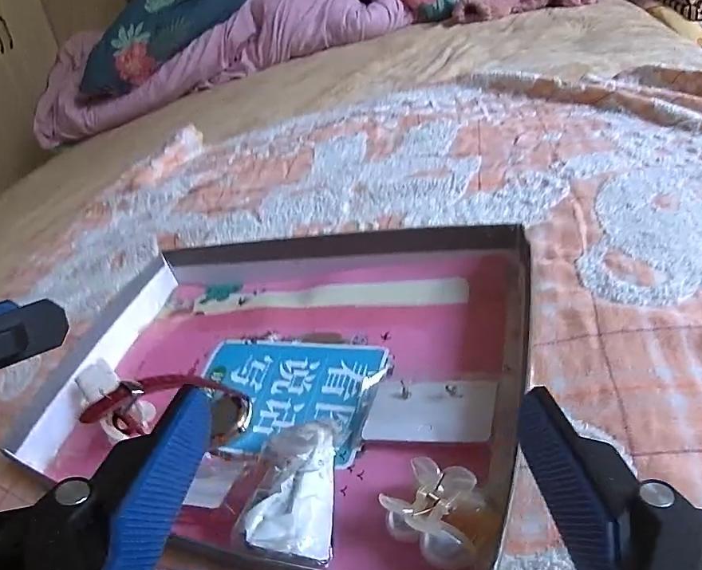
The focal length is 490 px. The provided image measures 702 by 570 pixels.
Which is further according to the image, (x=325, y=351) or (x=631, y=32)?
(x=631, y=32)

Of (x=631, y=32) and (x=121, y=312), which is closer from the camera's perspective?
(x=121, y=312)

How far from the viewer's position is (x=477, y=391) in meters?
0.236

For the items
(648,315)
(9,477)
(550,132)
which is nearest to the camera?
(648,315)

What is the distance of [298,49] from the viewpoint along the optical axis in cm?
133.3

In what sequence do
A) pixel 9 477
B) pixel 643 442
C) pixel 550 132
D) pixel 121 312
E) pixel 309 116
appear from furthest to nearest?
pixel 309 116 > pixel 550 132 > pixel 121 312 > pixel 9 477 > pixel 643 442

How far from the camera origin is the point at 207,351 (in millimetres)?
333

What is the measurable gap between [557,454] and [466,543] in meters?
0.095

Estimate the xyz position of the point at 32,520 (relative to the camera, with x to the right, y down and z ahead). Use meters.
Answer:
(-0.056, 0.042, 0.065)

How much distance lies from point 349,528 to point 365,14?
4.630ft

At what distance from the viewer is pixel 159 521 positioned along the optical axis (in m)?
0.084

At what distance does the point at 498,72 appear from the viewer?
618 mm

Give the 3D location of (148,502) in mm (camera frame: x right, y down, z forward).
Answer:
(-39, 42, 81)

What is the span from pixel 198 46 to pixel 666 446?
154.5 centimetres

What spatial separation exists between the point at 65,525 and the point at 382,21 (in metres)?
1.472

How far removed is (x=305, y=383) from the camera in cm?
28.4

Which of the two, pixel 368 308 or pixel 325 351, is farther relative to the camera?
pixel 368 308

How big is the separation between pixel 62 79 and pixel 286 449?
1796 mm

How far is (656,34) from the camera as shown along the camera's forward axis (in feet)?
2.377

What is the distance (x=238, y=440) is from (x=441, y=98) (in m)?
0.559

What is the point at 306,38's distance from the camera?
131.0cm

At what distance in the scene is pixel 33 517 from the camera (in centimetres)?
6.6

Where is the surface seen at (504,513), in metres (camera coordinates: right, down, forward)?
(0.053, 0.080, 0.153)
